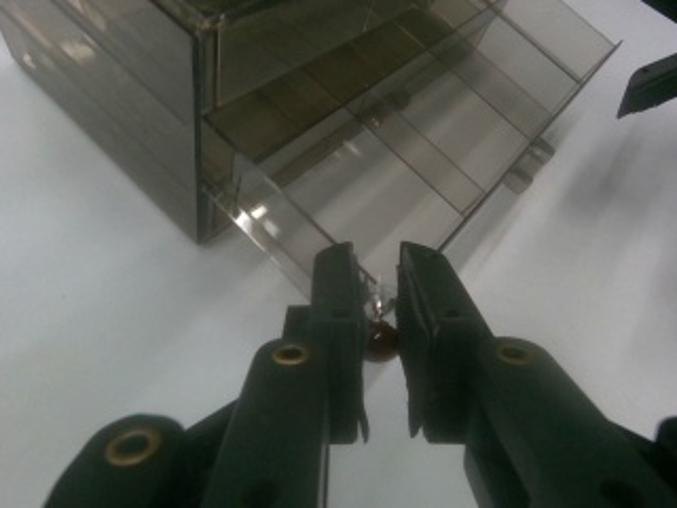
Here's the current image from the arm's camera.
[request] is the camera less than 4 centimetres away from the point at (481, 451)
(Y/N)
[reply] N
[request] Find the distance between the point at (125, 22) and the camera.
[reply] It's roughly 12.4 centimetres from the lens.
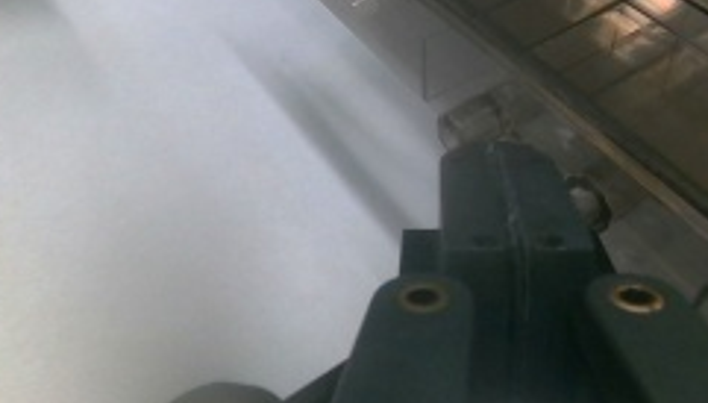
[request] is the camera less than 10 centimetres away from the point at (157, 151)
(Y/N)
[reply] N
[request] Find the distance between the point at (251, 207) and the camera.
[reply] It's roughly 17.7 centimetres from the lens.
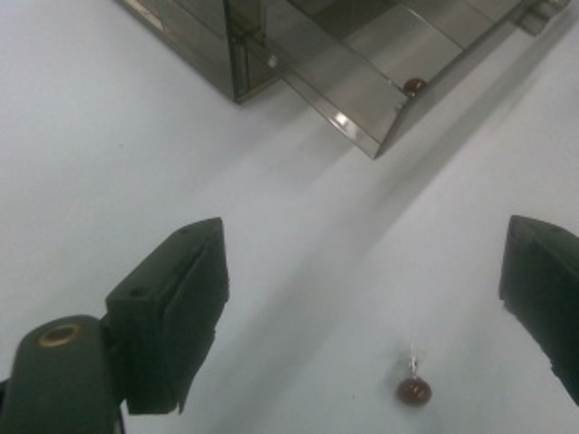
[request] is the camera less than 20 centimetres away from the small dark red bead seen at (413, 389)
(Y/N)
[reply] Y
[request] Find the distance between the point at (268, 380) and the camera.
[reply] It's roughly 13.3 centimetres from the lens.
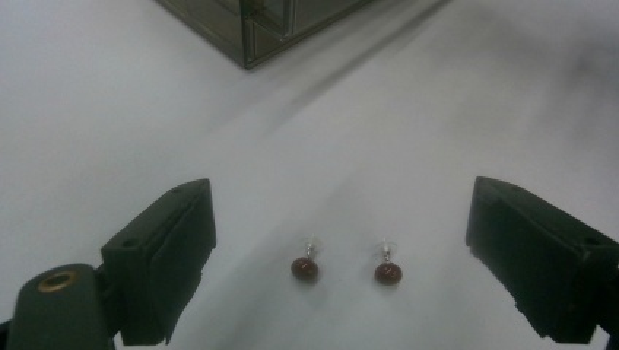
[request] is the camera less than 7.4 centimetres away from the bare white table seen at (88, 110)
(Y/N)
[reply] N
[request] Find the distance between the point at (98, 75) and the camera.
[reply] It's roughly 17.9 centimetres from the lens.
